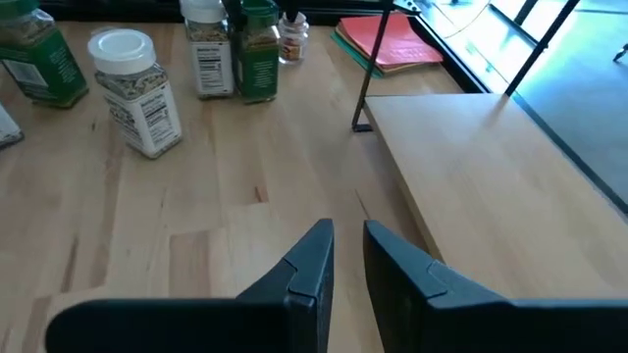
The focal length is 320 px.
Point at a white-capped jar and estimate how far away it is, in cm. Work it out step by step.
Pixel: (131, 76)
Edges: (110, 30), (164, 151)
Apparent size = √((164 - 110)² + (151 - 30)²) = 133 px
Actual size ≈ 11.1 cm
Depth = focal length · actual size / apparent size = 320 · 11.1 / 133 = 26.7 cm
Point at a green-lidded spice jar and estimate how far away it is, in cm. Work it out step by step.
Pixel: (258, 38)
Edges: (237, 51), (278, 51)
Apparent size = 278 - 237 = 41 px
Actual size ≈ 4.2 cm
Depth = focal length · actual size / apparent size = 320 · 4.2 / 41 = 32.8 cm
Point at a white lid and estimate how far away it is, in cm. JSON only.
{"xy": [121, 48], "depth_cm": 23.9}
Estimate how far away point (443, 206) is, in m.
0.271
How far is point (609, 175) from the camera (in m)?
1.705
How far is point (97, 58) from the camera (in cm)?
23.3
